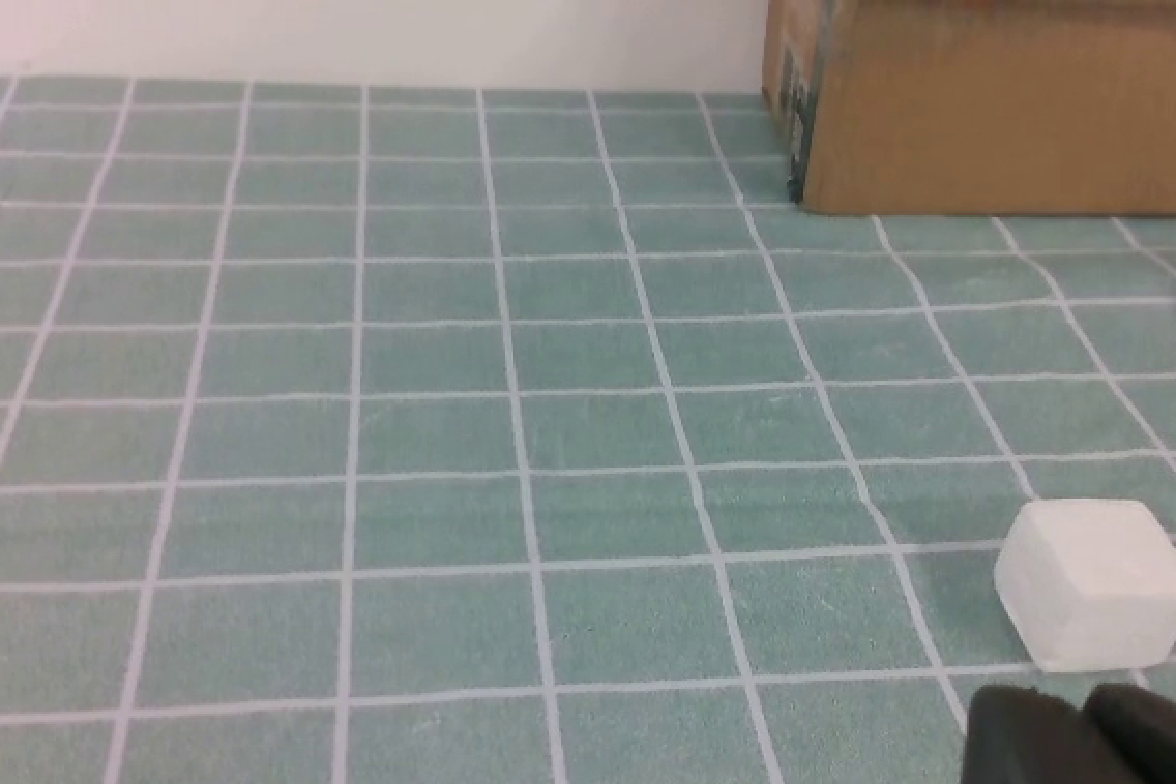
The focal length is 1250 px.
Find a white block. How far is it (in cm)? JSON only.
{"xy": [1096, 584], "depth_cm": 29.0}
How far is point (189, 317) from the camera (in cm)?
40.6
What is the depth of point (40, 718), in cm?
28.5
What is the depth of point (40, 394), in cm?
37.3
